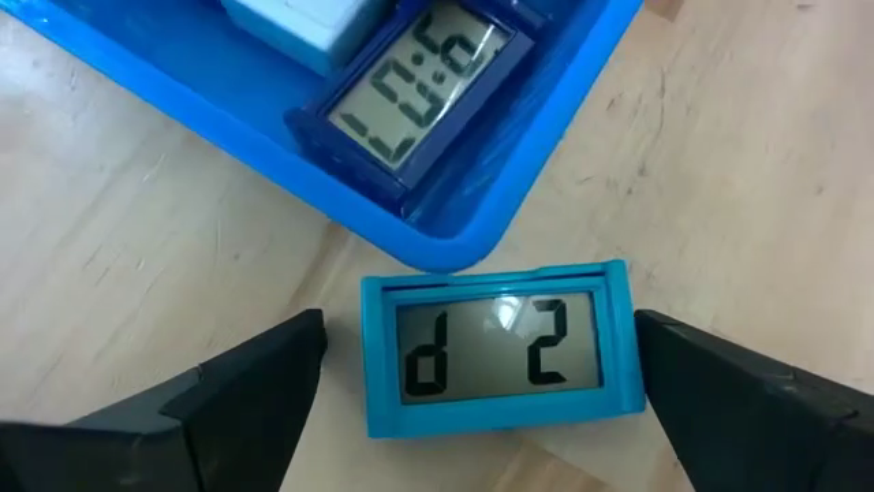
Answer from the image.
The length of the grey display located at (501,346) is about 2 inches.
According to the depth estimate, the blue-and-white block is 4 inches from the camera.
